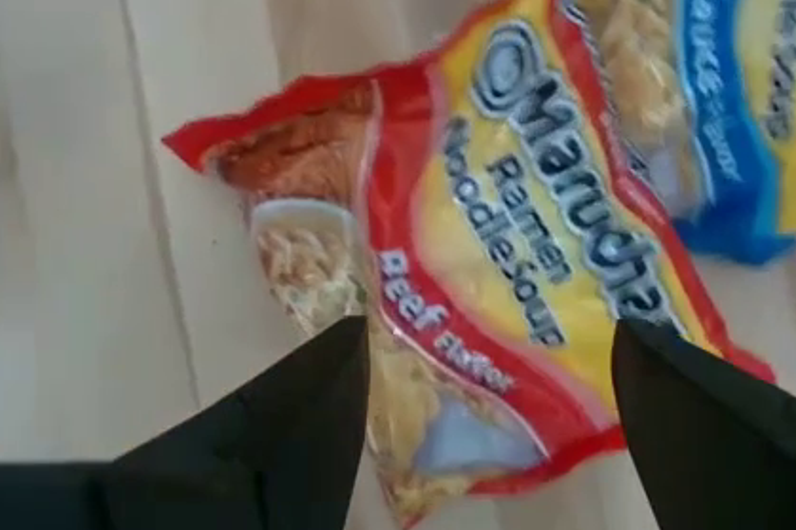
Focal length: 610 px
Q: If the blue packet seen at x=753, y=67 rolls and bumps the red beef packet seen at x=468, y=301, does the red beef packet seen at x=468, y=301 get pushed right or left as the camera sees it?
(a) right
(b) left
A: (b)
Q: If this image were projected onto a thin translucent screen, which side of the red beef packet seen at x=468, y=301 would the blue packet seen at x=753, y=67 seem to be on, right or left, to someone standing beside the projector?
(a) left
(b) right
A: (b)
